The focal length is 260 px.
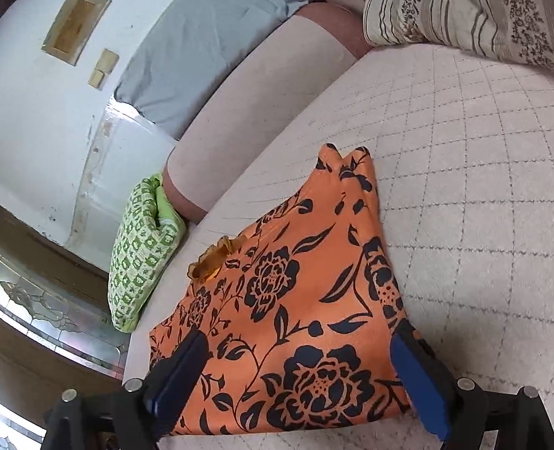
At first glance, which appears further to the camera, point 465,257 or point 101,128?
point 101,128

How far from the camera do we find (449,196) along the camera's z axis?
0.164 metres

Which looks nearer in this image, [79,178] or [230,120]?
[230,120]

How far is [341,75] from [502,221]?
537mm

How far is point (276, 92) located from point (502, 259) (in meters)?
0.600

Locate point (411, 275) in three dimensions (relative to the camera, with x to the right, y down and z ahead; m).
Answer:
(0.093, 0.033, 0.157)

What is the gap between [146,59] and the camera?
639mm

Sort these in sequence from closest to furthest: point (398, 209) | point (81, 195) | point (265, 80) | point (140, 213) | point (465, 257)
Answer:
point (465, 257) < point (398, 209) < point (265, 80) < point (140, 213) < point (81, 195)

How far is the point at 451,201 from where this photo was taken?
6.33 inches

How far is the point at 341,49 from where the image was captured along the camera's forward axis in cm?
49.4

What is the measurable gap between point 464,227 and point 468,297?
0.169 feet

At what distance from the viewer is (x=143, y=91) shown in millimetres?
698

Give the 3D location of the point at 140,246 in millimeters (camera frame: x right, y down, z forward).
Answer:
(-459, 60, 770)

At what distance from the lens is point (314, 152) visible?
1.363ft

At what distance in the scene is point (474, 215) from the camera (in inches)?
5.52

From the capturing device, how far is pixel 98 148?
93.2cm

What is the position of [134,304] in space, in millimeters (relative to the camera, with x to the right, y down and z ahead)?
(-543, 281, 827)

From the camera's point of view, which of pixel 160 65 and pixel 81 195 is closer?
pixel 160 65

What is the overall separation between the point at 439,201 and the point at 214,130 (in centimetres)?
62.9

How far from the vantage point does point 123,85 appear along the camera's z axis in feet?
2.282

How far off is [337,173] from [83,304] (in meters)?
1.465

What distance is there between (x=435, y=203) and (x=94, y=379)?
1.419 metres

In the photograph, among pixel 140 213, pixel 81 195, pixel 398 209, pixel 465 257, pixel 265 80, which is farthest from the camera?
pixel 81 195
